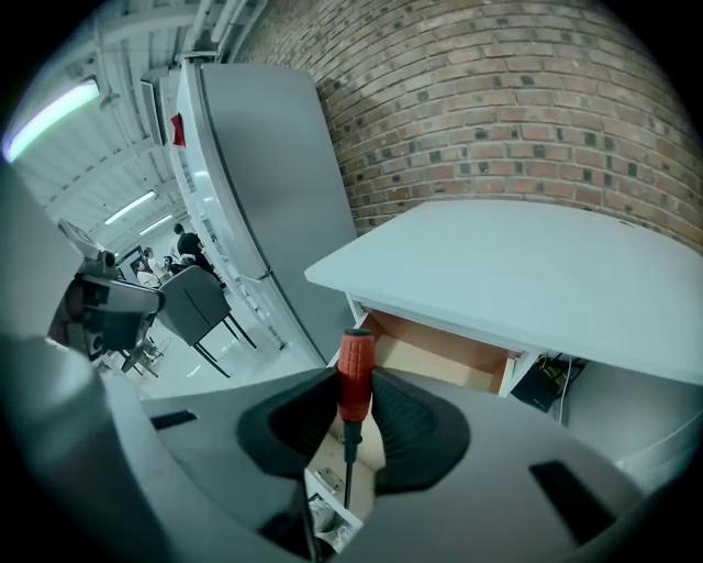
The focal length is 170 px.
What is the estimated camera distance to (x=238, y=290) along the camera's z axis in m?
0.919

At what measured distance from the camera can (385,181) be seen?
68.4cm

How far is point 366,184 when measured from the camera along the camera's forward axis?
0.745 m

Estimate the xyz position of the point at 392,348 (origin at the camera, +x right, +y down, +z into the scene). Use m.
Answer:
(0.094, 0.156, 0.390)

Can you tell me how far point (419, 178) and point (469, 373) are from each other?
27.09 inches

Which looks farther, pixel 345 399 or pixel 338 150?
pixel 338 150

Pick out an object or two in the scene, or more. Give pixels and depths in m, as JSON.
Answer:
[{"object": "red-handled screwdriver", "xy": [356, 370], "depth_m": 0.100}, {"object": "open drawer", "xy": [439, 353], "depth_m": 0.324}]

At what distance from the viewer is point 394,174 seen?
634mm

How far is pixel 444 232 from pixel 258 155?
2.034 feet

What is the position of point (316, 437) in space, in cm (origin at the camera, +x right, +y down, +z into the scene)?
(-2.2, 8.8, 7.5)

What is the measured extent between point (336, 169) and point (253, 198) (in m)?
0.432

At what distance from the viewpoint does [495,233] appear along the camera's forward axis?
0.249m

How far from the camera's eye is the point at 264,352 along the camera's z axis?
1.232m

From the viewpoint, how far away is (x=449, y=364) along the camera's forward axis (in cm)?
31.0

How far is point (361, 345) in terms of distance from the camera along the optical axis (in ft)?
0.338

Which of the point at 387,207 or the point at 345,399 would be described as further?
the point at 387,207

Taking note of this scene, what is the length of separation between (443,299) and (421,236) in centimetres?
19.5

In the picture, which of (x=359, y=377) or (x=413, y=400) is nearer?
(x=413, y=400)
